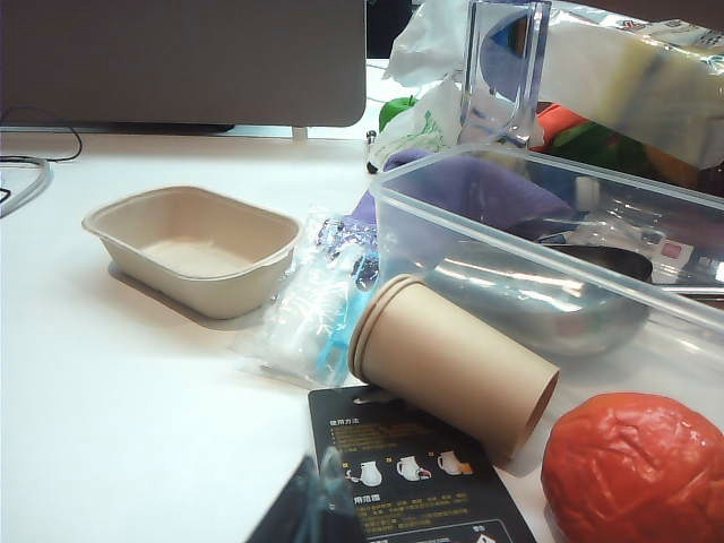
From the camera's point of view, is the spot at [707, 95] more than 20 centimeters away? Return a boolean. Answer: True
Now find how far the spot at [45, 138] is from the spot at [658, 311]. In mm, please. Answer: About 853 millimeters, straight-line.
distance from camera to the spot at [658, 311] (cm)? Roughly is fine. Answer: 24 centimeters.
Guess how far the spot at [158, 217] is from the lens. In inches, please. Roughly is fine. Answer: 19 inches, roughly.
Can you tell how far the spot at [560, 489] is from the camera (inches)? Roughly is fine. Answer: Around 8 inches.
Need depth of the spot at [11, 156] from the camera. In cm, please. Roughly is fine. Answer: The depth is 70 centimeters.
